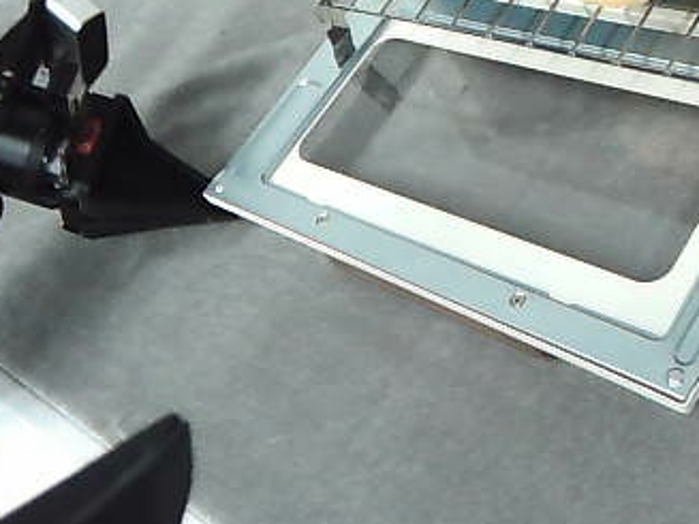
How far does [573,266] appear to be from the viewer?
390 mm

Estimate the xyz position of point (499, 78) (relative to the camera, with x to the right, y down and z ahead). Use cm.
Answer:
(8.3, -10.2, 52.6)

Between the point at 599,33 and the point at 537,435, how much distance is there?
0.199 meters

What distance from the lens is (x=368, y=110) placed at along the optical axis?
563mm

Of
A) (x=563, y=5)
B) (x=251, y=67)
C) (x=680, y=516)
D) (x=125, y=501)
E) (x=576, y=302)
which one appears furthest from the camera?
(x=251, y=67)

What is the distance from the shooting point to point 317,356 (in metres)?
0.483

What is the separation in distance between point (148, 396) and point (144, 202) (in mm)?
103

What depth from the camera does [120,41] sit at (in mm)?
727

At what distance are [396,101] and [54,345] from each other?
0.240 meters

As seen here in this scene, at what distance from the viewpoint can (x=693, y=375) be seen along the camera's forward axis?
0.338 meters

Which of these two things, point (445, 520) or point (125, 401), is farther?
point (125, 401)

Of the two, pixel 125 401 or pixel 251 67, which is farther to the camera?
pixel 251 67

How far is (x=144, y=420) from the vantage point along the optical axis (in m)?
0.516

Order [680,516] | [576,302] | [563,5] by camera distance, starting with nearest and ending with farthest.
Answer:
[680,516] → [576,302] → [563,5]

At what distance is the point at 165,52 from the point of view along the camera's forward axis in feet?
2.273

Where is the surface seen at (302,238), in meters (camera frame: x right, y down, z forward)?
(-0.023, -0.012, 0.475)

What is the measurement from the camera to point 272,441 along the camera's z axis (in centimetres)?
46.9

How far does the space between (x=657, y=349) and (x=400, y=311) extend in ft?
0.498

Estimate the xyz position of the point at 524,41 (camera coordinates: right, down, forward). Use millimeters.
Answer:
(90, -114, 484)

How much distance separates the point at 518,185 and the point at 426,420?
13.0cm

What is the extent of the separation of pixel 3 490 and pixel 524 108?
1.113ft

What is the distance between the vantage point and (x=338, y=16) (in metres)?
0.546

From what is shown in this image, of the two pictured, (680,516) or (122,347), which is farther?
(122,347)
